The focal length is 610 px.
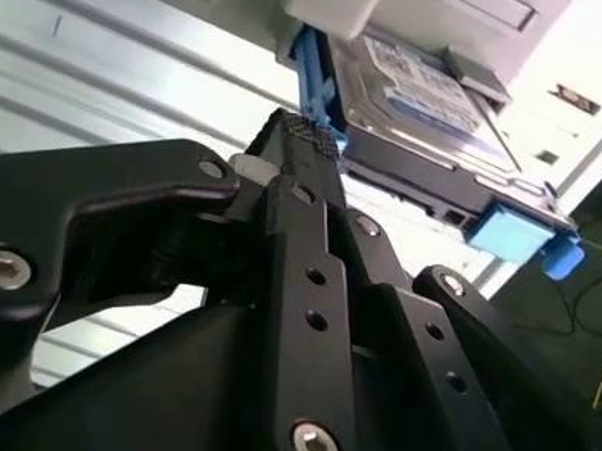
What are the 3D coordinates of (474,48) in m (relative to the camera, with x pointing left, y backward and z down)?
(-0.099, -0.350, -0.102)

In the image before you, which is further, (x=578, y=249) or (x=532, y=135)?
(x=532, y=135)

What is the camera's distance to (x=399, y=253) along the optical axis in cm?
45.1

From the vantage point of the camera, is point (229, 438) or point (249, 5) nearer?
point (229, 438)

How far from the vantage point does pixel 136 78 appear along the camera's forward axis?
1.187ft

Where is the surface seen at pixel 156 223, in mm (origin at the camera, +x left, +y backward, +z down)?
(25, -102, 0)

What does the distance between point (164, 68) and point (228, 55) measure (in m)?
0.04

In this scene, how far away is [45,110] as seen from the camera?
372 millimetres

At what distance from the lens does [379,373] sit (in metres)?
0.09

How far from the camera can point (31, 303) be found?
2.64 inches

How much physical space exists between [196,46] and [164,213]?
274mm

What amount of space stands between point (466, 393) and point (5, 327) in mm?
60

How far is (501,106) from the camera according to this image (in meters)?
0.33

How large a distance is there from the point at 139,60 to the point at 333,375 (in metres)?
0.32

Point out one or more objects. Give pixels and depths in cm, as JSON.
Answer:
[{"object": "disk", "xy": [427, 101], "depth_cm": 27.2}]

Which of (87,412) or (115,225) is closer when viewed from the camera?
(87,412)

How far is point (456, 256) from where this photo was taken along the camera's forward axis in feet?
1.49

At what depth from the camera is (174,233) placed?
0.10m
